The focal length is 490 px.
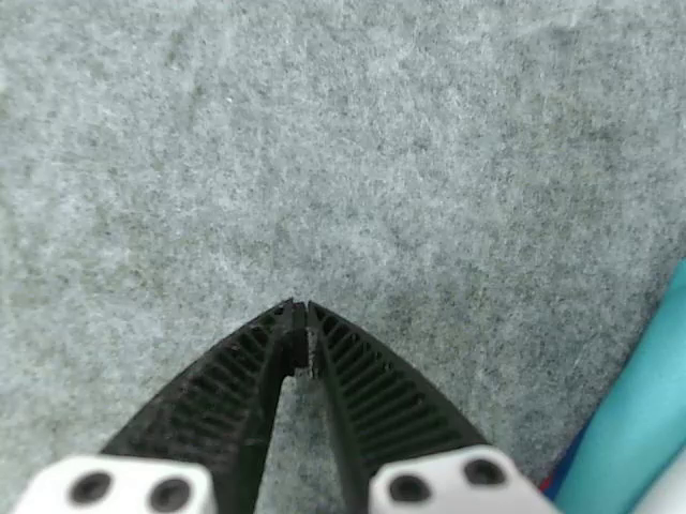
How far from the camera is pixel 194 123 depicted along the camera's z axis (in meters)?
0.146

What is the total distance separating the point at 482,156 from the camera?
0.152 meters

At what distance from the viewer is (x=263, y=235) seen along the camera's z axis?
14.6 centimetres

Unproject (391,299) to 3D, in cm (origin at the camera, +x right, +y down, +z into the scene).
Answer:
(1.7, 1.5, 14.8)

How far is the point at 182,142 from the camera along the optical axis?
146 mm

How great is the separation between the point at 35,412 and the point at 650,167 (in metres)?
0.200

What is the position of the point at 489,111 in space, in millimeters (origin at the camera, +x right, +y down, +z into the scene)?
(48, -43, 153)

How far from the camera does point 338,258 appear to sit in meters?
0.148

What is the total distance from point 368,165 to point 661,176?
95 millimetres

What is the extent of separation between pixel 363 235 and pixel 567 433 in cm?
8.8

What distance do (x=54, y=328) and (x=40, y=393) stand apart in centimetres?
1.9

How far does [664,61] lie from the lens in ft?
0.518

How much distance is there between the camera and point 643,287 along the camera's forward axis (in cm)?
15.5

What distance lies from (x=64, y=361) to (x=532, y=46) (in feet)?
0.558

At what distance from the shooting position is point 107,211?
143 mm

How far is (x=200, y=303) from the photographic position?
0.473 feet

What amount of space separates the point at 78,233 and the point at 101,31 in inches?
2.41

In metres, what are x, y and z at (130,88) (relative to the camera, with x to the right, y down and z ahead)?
(-0.062, -0.048, 0.146)
